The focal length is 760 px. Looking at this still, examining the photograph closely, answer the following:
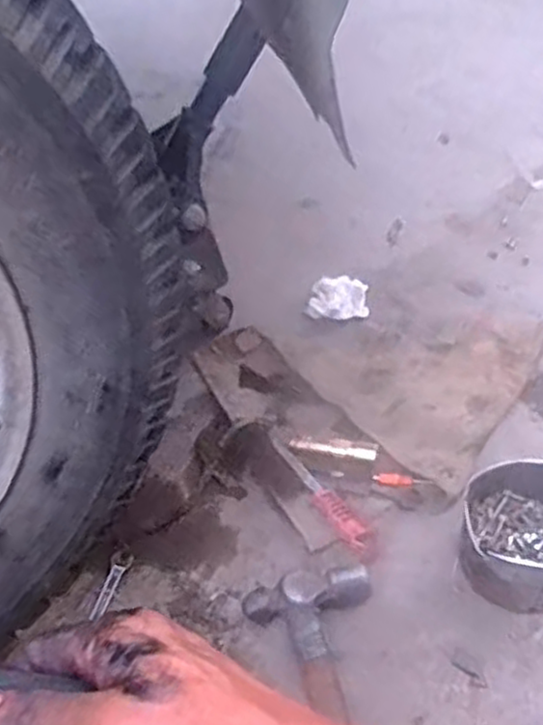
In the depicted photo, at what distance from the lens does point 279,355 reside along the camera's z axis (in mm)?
967

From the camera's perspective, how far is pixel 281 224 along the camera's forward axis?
45.56 inches

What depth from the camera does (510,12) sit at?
1.564 meters

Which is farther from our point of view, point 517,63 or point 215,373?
point 517,63

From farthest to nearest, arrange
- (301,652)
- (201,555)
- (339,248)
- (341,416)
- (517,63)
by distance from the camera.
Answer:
(517,63) > (339,248) > (341,416) > (201,555) > (301,652)

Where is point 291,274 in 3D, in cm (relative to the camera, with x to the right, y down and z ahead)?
(3.1, -11.4, 108.6)

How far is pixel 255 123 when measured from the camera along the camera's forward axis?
1.300 metres

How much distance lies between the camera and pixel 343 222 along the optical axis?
1.150 metres

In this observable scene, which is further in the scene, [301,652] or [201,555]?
[201,555]

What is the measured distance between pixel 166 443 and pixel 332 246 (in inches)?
15.87

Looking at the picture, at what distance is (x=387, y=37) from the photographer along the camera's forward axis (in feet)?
4.945

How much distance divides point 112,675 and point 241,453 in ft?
1.996

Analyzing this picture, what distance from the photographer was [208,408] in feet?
3.026

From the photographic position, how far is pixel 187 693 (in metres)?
0.232

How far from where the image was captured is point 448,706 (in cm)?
64.3

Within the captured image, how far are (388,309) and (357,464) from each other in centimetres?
30.2

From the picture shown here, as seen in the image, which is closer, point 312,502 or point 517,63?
point 312,502

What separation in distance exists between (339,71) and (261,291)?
527 mm

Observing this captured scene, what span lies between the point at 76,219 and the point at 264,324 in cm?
58.3

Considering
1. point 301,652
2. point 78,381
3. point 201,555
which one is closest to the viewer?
point 78,381

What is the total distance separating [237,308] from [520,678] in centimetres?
58.4

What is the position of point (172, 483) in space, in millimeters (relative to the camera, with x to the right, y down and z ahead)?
(-111, 139, 851)

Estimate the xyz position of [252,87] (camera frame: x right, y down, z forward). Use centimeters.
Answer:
(-2.5, -42.4, 130.8)
